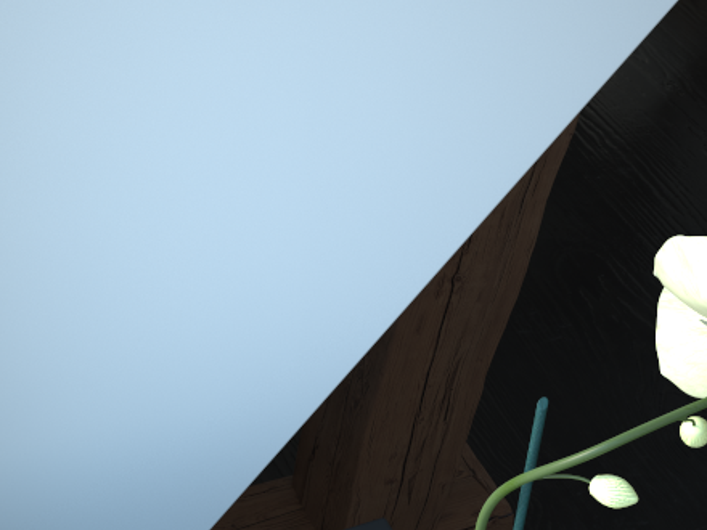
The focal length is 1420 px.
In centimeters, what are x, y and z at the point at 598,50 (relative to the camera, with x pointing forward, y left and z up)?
(67, -11, 10)

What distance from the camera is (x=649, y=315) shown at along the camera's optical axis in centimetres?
243

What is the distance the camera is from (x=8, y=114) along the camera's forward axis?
1.85ft

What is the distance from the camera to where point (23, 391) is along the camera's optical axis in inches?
25.7

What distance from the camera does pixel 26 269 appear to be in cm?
61

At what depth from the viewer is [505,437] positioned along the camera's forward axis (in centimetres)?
218

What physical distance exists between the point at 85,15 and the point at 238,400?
0.24m

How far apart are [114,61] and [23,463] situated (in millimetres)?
218

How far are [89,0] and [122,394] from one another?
0.69 feet

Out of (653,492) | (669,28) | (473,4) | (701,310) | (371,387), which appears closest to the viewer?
(701,310)

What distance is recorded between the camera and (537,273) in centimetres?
250

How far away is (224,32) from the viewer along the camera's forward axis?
58cm

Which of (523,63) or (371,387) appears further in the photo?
(371,387)

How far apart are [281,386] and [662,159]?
85.9 inches

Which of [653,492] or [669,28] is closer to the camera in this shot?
[653,492]

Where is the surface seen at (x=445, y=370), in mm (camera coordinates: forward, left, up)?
(1644, -107, -122)

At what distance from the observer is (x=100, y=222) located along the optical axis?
24.1 inches

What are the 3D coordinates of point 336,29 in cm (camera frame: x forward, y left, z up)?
(60, 1, 10)

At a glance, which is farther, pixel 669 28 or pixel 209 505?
pixel 669 28

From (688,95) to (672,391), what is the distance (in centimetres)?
91

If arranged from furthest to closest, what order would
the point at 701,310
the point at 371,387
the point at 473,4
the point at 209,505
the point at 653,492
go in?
the point at 653,492 > the point at 371,387 > the point at 209,505 > the point at 473,4 > the point at 701,310

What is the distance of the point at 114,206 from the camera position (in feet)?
2.00

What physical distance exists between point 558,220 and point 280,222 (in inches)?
79.1
